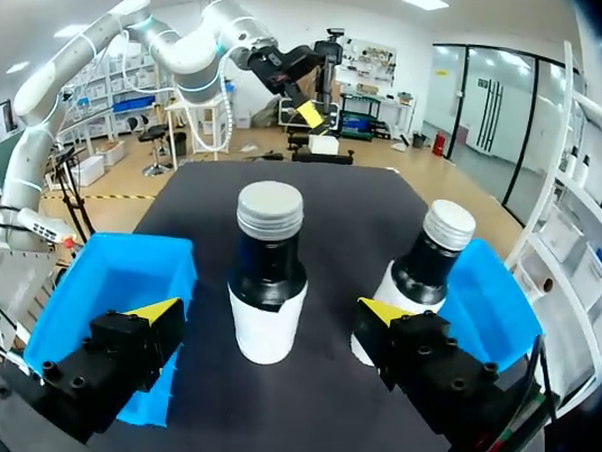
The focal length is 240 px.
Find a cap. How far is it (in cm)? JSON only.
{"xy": [269, 212], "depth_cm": 13.0}
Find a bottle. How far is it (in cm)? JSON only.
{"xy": [267, 277], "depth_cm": 15.5}
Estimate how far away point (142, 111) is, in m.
3.332
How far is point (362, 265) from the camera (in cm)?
36.8
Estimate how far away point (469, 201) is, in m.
2.279
